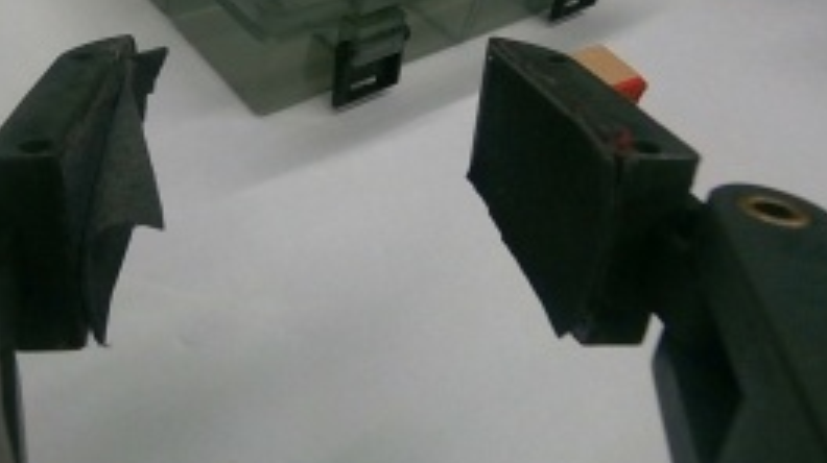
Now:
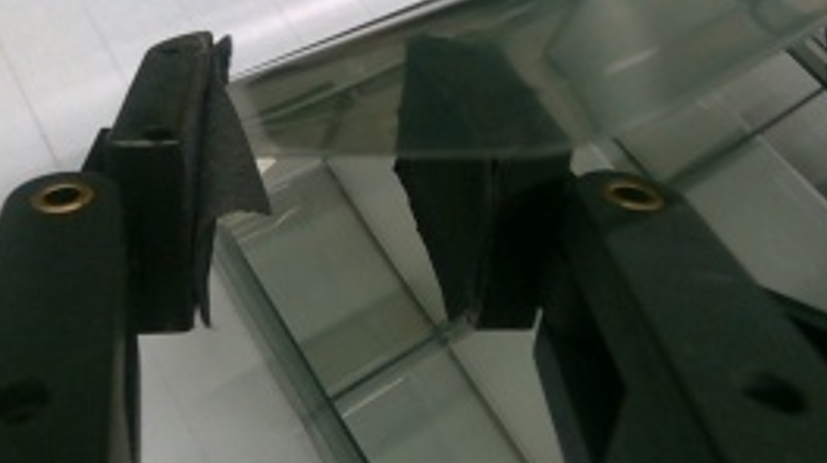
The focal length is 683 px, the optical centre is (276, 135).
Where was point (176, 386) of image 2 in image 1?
[82, 3]
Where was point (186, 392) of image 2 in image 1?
[88, 6]
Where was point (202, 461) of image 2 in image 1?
[95, 31]
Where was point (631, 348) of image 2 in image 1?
on the gripper
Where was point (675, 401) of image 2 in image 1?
on the gripper
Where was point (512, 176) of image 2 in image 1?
on the gripper
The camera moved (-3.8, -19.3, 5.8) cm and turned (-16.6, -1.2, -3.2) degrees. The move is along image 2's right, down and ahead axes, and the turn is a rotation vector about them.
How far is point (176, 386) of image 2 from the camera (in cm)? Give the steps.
Match in image 1: (82, 3)
Lens distortion: small
Corrected for the turn = (82, 3) rotated by (16.6, 1.2, 3.2) degrees = (92, -231)
Disparity in y = -231 − 386 = -617 px
Pixels from centre = -231 − 135 = -366 px
Depth = (focal length × move down − pixels from centre × move ahead) ÷ disparity = (683 × (-19.3) − (-366) × 5.8) ÷ (-617) = (-13181.9 − (-2122.8)) ÷ (-617) = -11059.1 ÷ (-617) = 17.9 cm
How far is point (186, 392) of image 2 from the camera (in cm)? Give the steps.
Match in image 1: (88, 6)
Lens distortion: small
Corrected for the turn = (88, 6) rotated by (16.6, 1.2, 3.2) degrees = (98, -227)
Disparity in y = -227 − 392 = -619 px
Pixels from centre = -227 − 135 = -362 px
Depth = (focal length × move down − pixels from centre × move ahead) ÷ disparity = (683 × (-19.3) − (-362) × 5.8) ÷ (-619) = (-13181.9 − (-2099.6)) ÷ (-619) = -11082.3 ÷ (-619) = 17.9 cm
